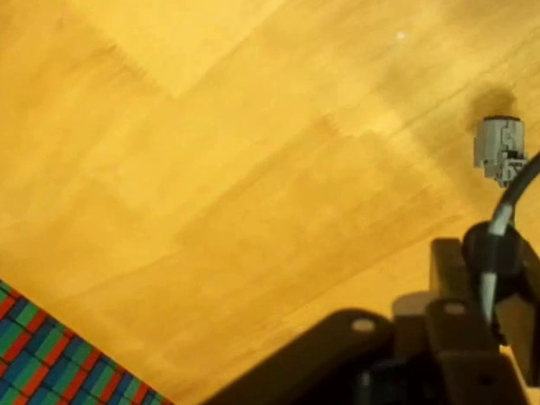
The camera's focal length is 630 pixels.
1. Report the point-to-point distance between the spot at pixel (353, 86) and the spot at pixel (148, 177). In cm, please. Format: JSON
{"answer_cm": 14.2}
2. Distance of the spot at pixel (269, 267) from the lens? In cm, please. Format: JSON
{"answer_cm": 41.7}
3. Is it the spot at pixel (100, 235) or the spot at pixel (43, 351) that's farther from the camera? Format: JSON
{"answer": "spot at pixel (43, 351)"}
